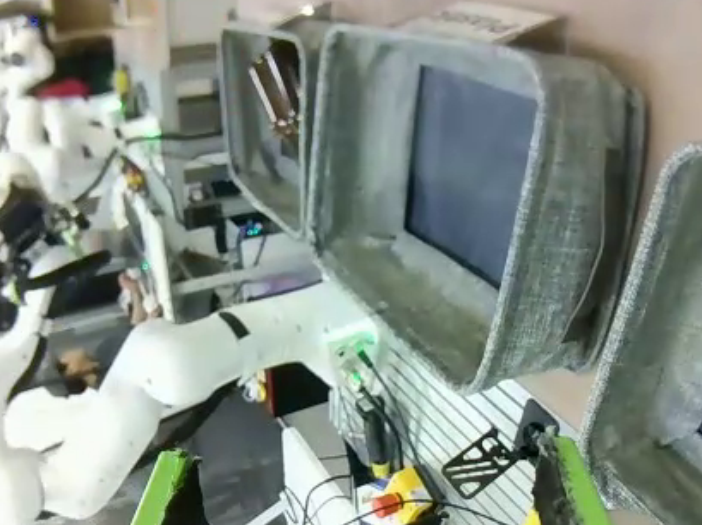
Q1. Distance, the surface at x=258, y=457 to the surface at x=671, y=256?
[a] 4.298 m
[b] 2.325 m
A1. a

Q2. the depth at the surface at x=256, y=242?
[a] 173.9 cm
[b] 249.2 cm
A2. b

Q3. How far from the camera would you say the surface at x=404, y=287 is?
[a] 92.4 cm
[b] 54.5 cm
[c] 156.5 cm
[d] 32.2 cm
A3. b

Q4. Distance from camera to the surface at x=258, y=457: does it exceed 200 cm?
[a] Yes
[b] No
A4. a

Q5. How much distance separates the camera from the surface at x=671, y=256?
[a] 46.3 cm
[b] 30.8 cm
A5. b

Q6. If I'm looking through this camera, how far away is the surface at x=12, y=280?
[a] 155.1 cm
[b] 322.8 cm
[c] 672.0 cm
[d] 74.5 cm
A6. d

